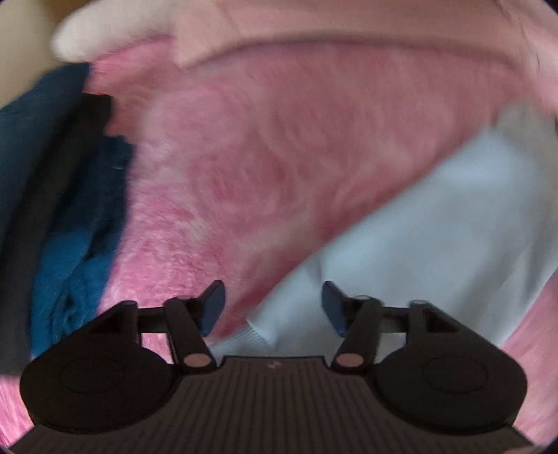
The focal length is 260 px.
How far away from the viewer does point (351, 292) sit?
172 mm

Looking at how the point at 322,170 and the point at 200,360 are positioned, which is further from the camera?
the point at 322,170

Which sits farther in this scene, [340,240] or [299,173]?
[299,173]

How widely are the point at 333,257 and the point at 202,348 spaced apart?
0.128 metres

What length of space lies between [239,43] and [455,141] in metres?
0.293

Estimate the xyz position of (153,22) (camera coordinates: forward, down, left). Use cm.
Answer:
(32.3, -36.7, 21.5)

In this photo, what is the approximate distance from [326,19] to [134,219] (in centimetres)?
34.0

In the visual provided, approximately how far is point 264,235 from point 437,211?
0.475 ft

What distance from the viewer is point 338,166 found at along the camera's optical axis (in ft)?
0.707

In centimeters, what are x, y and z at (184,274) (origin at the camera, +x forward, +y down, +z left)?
(18.1, 3.2, 6.5)

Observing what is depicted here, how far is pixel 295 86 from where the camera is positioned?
10.45 inches

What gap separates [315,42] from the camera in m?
0.312

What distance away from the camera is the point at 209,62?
11.97 inches

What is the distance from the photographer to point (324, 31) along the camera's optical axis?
0.285 meters

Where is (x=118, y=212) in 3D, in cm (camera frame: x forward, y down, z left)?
(19.8, -1.5, 13.4)

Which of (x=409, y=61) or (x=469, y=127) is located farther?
(x=409, y=61)

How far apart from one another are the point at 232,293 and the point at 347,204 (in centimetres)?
10.8

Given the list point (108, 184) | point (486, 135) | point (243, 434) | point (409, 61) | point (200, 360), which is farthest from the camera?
point (409, 61)

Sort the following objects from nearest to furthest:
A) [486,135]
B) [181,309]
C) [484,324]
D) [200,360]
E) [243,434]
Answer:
[243,434]
[200,360]
[181,309]
[484,324]
[486,135]

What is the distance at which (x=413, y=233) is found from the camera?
18.6 cm

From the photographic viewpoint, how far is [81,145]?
154 millimetres

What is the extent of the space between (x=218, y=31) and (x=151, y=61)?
13.6 cm

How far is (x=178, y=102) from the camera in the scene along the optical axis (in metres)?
0.266
